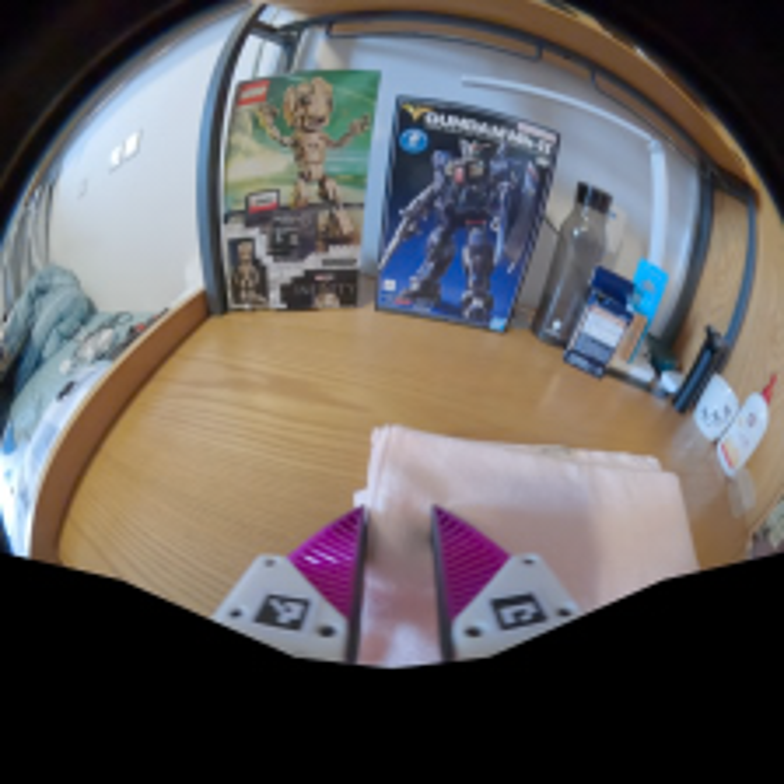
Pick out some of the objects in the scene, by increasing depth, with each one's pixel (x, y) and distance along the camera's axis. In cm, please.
pink folded towel: [610, 526]; 19.0 cm
Gundam model kit box: [299, 145]; 27.0 cm
Gundam model kit box: [467, 197]; 29.8 cm
dark blue box: [607, 316]; 31.8 cm
gray transparent bottle: [579, 250]; 32.9 cm

